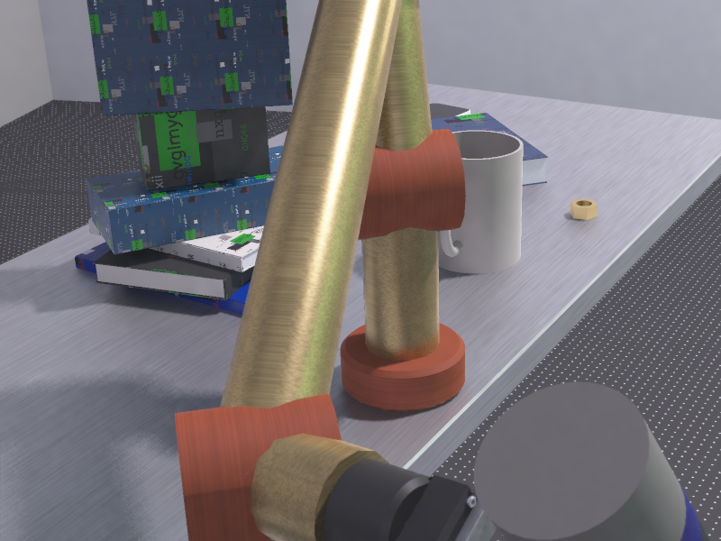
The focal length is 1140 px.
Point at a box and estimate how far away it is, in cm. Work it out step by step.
Position in the image: (201, 146)
Endpoints: (137, 152), (267, 141)
Size in the image = sqrt((267 - 137)**2 + (152 - 141)**2) = 130 px
True size ~ 12.1 cm
Depth = focal length * true size / size in the image = 1140 * 12.1 / 130 = 106.1 cm
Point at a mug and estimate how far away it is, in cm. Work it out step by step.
Position in the image: (487, 205)
Endpoints: (478, 273), (482, 131)
Size in the image = sqrt((482 - 478)**2 + (273 - 131)**2) = 142 px
True size ~ 14.4 cm
Depth = focal length * true size / size in the image = 1140 * 14.4 / 142 = 115.6 cm
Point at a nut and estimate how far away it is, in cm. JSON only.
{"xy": [583, 209], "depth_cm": 120.3}
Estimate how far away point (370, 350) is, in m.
0.88
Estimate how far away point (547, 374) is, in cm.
257.0
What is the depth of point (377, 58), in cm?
74.2
